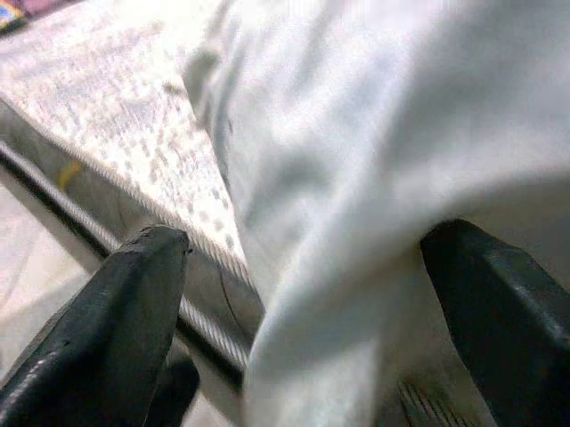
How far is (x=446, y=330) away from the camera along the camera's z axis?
4.56 inches

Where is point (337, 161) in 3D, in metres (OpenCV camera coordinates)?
(0.013, -0.012, 0.090)

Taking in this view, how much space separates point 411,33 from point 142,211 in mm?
266

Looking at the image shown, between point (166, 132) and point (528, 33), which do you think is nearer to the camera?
point (528, 33)

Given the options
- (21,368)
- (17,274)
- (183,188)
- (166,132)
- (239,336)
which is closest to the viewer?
(21,368)

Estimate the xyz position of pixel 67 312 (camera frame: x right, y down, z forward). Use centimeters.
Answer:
(-3.7, 1.7, 6.2)

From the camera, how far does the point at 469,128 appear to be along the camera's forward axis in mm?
80

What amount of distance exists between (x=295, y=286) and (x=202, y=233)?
0.19m

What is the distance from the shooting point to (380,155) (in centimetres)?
7.9

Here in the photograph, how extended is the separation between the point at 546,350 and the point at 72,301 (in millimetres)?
81

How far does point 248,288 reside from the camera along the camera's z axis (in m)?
0.23

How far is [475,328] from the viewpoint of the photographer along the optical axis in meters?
0.08

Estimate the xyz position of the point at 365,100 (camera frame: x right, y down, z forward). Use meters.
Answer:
(0.019, -0.026, 0.086)

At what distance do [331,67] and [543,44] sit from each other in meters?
0.05

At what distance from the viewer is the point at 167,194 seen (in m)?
0.30

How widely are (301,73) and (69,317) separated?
0.288 ft

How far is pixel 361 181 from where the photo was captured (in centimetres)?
7.9

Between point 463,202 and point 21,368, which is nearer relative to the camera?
point 21,368

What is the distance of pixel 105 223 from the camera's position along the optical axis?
0.35m

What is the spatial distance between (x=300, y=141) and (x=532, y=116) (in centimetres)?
5.3

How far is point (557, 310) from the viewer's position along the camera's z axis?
0.06 metres

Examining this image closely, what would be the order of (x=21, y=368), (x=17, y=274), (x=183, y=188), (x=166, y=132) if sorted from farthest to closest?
(x=17, y=274) → (x=166, y=132) → (x=183, y=188) → (x=21, y=368)
